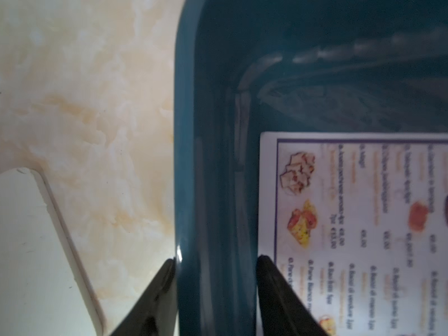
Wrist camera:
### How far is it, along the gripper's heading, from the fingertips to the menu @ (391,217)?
Close to 22 mm.

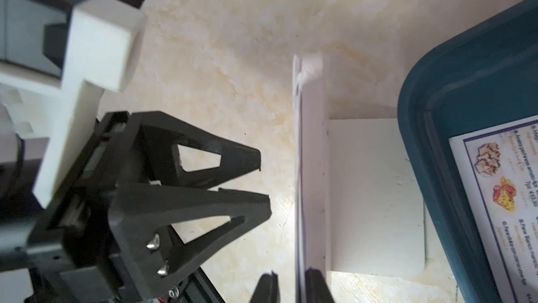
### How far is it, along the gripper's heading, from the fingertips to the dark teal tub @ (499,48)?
Close to 172 mm.

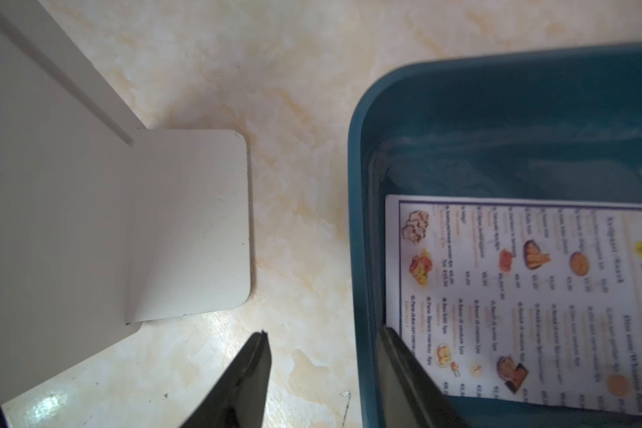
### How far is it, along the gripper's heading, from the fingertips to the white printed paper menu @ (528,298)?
Close to 76 mm.

